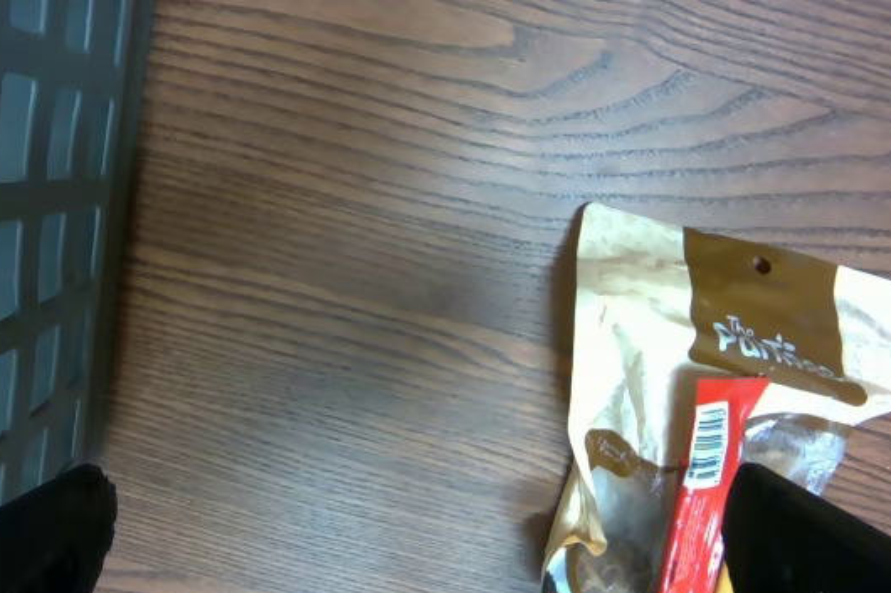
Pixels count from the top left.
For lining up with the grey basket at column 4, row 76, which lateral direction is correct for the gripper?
Left.
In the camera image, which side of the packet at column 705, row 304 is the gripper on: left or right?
Left.
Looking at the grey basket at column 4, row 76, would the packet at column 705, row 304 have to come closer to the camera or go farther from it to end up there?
Closer.
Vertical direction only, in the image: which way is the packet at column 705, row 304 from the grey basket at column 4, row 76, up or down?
Down.
